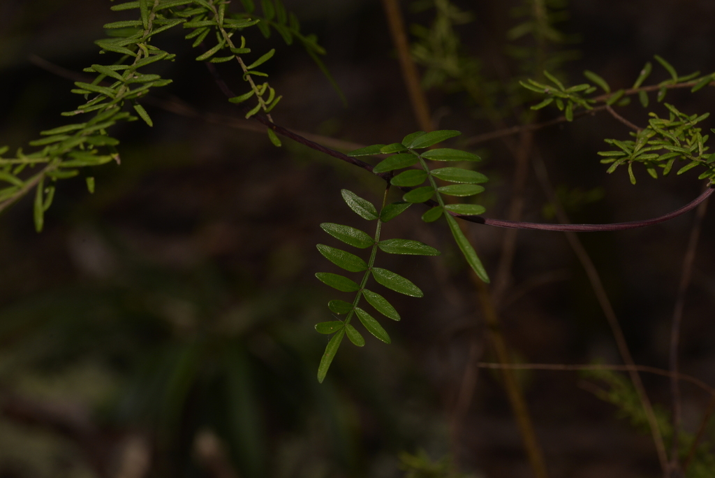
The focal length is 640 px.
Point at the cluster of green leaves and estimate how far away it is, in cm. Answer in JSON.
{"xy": [366, 273], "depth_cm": 16.9}
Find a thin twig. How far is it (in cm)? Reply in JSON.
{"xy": [607, 312], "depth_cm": 26.9}
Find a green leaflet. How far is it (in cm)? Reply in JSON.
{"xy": [467, 248], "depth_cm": 15.3}
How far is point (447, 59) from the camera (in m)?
0.303
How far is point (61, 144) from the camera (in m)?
0.151
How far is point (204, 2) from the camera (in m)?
0.169
